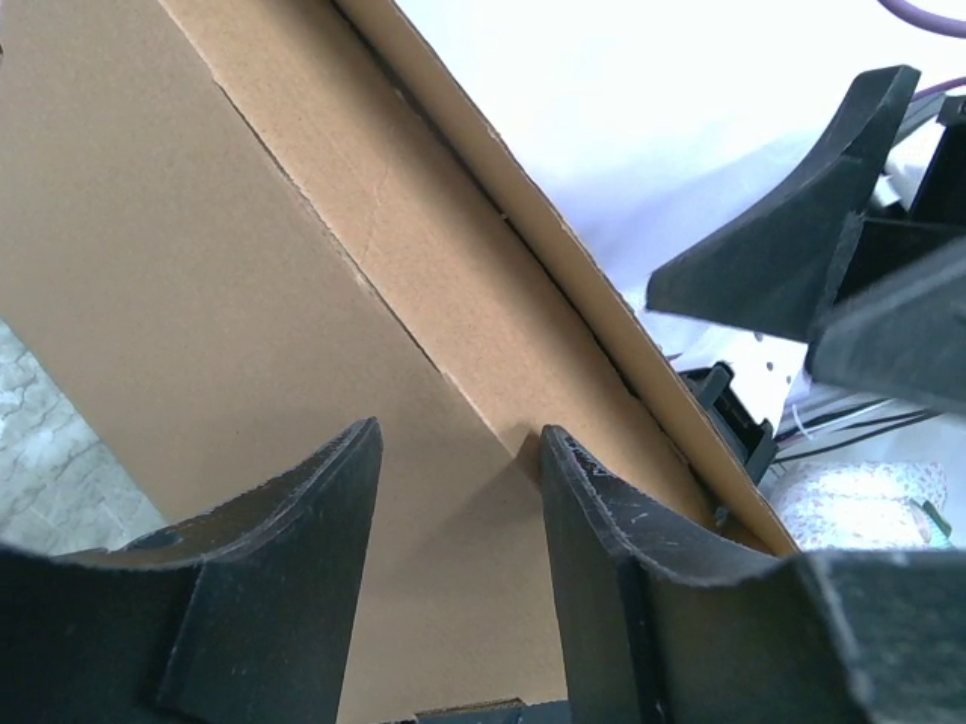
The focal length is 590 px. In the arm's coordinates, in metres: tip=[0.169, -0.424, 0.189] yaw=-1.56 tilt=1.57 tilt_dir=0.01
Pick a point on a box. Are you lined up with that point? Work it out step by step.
Box: pixel (257, 260)
Spot straight below the gripper: (457, 435)
Offset right in the image: about -0.059 m
Offset up in the image: about 0.024 m
Image right, in the arm's axes = (cos(yaw), sin(yaw)) = (cos(-1.56), sin(-1.56)) = (0.011, -1.000)
Image up, in the arm's axes = (-sin(yaw), cos(yaw)) = (1.000, 0.011)
Move = offset right * image right + offset up * image up = -0.059 * (0.011, -1.000) + 0.024 * (1.000, 0.011) = (0.023, 0.059) m
New position = tip + move = (0.169, -0.424) + (0.023, 0.059) = (0.192, -0.365) m
Length of the move = sqrt(0.023^2 + 0.059^2) = 0.063 m
Lined up (within 0.02 m)? 0.063 >= 0.02, so no
